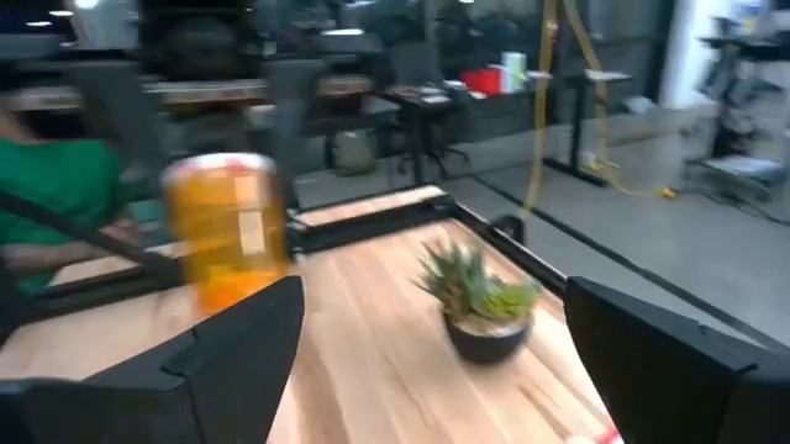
In m, what are the coordinates of the bottle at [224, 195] in a camera-aligned frame (x right, y down, z forward) whose origin is the gripper's fingertip point?
=> (-0.088, -0.030, 0.062)
